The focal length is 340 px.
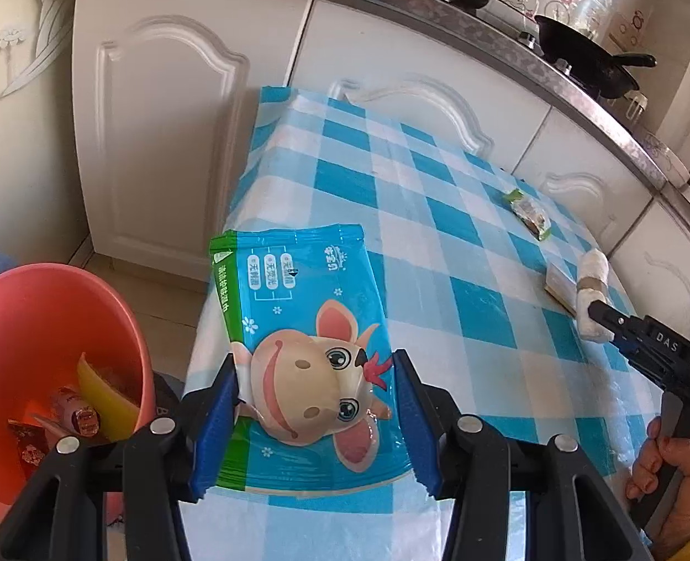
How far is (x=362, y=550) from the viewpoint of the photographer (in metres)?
0.109

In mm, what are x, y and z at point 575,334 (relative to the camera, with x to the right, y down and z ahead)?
(234, 54, 281)

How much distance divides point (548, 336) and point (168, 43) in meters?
0.606

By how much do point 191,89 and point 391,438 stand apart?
53.5 cm

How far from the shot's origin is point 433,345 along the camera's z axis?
0.201 metres

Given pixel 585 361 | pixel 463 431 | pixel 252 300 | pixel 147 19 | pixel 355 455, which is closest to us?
pixel 463 431

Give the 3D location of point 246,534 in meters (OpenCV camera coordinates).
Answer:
(-0.035, 0.099, 0.100)

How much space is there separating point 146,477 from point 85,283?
247mm

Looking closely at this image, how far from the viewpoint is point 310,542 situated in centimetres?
10.6

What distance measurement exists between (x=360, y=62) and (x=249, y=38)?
16.4 cm

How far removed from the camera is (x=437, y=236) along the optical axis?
0.284 metres

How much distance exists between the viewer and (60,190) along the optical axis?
1.812 ft

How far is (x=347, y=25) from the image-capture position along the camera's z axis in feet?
1.215

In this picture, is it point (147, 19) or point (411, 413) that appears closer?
point (411, 413)

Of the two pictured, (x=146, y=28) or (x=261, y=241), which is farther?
(x=146, y=28)

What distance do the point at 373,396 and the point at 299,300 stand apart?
4.8cm

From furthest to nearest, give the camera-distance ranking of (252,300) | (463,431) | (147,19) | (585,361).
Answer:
(147,19), (585,361), (252,300), (463,431)

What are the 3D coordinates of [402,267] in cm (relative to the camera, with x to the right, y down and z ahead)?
(4.1, -0.9, 23.8)

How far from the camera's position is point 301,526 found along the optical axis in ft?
0.359

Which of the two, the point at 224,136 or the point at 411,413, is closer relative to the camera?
the point at 411,413

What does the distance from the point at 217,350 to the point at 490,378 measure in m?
0.167

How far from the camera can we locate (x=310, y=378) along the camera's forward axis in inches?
4.51

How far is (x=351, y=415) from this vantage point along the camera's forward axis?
113 mm
